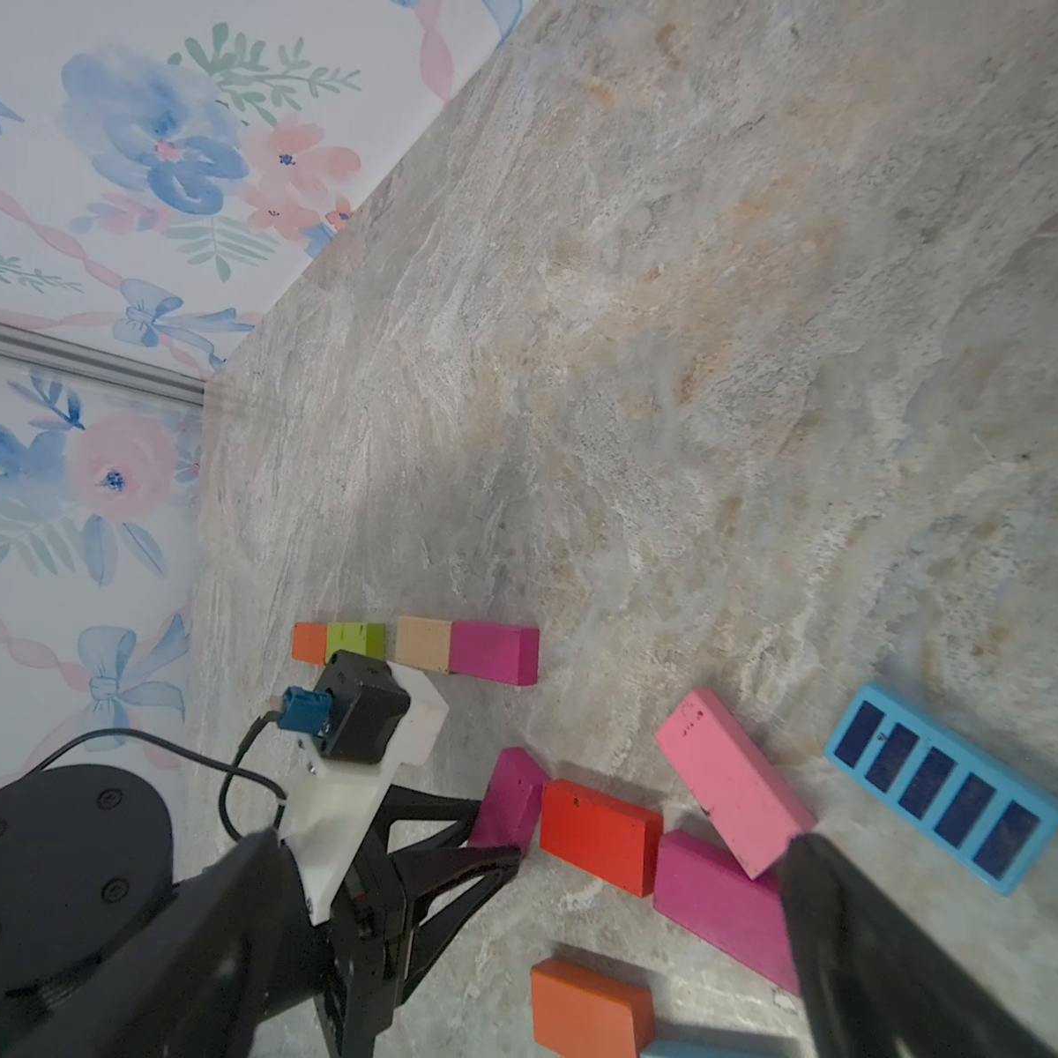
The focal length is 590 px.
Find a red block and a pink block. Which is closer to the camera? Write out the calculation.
Red block: pixel (600, 831), depth: about 27.0 cm
Pink block: pixel (706, 897), depth: about 23.3 cm
Compare the depths: 23.3 < 27.0
Closer: pink block
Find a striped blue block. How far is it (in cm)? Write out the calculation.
Position in the image: (988, 817)
Edge pixels: (914, 827), (969, 744)
Size in the image = sqrt((969 - 914)^2 + (827 - 744)^2) = 100 px
Physical size: about 3.0 cm
Depth = focal length * physical size / size in the image = 590 * 3.0 / 100 = 17.7 cm
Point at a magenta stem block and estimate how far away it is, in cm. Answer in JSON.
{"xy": [495, 651], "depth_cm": 33.3}
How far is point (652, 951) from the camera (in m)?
0.262
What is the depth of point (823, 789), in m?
0.222
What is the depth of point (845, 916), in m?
0.075
